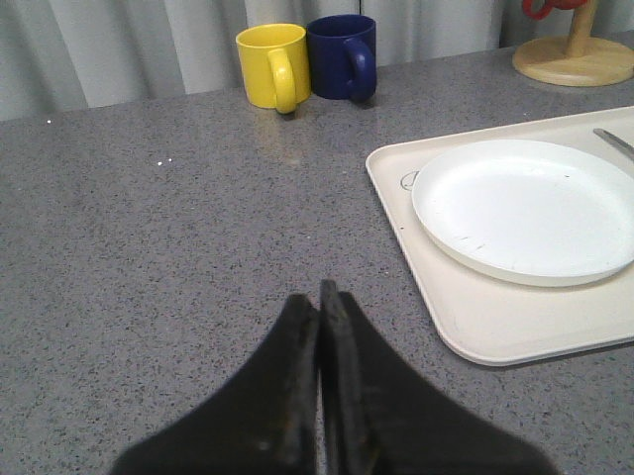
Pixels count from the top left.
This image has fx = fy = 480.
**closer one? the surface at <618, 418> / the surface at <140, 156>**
The surface at <618, 418> sits closer.

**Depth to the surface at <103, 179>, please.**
It's roughly 20.6in from the lens.

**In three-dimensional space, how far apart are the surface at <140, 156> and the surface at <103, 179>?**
Straight line: 2.0in.

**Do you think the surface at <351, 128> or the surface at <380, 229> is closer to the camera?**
The closer one is the surface at <380, 229>.

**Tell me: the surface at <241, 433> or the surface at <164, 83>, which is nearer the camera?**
Pretty sure it's the surface at <241, 433>.

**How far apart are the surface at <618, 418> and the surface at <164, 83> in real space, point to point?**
Just about 25.6in.

